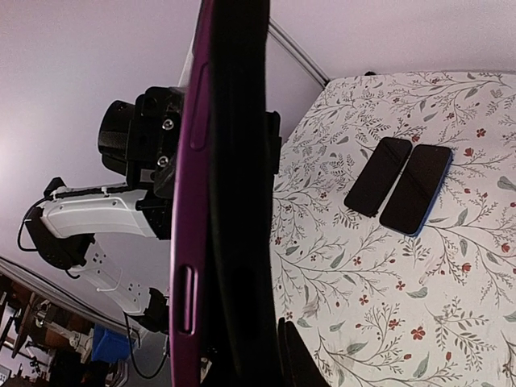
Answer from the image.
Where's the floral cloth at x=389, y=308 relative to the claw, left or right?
right
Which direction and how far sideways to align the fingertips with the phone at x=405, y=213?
20.3 cm right
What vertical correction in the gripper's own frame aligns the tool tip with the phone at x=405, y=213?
8.6 cm down
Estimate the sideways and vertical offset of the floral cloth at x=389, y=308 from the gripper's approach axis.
16.2 cm right and 17.0 cm down
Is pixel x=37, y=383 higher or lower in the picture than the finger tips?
lower
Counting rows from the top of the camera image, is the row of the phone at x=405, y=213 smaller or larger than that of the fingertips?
smaller
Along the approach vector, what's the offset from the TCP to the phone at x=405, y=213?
23.7 cm
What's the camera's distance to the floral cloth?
29.6 cm
